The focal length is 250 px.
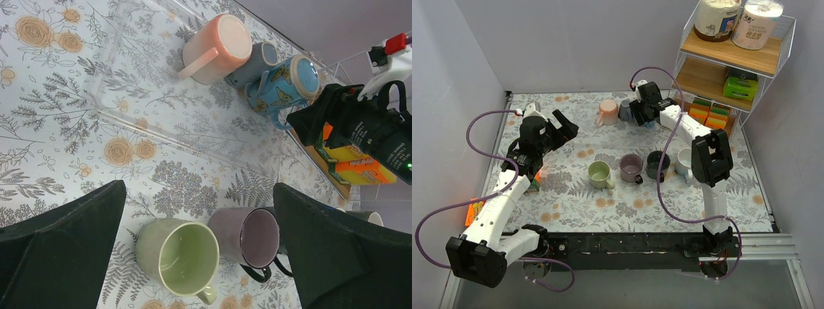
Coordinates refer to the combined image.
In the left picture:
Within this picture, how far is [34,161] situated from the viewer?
0.985 feet

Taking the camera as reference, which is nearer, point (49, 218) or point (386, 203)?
point (49, 218)

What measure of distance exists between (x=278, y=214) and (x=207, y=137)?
32.0cm

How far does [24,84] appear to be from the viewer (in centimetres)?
30.3

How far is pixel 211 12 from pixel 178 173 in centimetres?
32.5

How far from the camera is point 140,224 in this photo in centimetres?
36.5

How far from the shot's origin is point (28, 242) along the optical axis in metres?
0.067

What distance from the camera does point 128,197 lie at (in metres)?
0.360

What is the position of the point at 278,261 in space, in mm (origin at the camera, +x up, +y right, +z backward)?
(-198, 148, -476)

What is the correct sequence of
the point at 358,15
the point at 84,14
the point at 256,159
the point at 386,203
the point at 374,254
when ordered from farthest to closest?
1. the point at 386,203
2. the point at 358,15
3. the point at 256,159
4. the point at 84,14
5. the point at 374,254

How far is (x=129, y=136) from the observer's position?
371 millimetres

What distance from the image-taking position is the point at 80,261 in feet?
0.313

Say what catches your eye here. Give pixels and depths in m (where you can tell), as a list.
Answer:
- pink mug (215, 48): 0.373 m
- clear tray (161, 96)

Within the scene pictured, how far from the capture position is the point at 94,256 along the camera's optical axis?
0.354 ft

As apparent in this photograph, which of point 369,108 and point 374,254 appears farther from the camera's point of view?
point 369,108

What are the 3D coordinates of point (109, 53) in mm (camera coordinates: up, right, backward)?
(150, -134, -366)

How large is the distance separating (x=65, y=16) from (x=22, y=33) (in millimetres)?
61

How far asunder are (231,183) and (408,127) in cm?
27.1
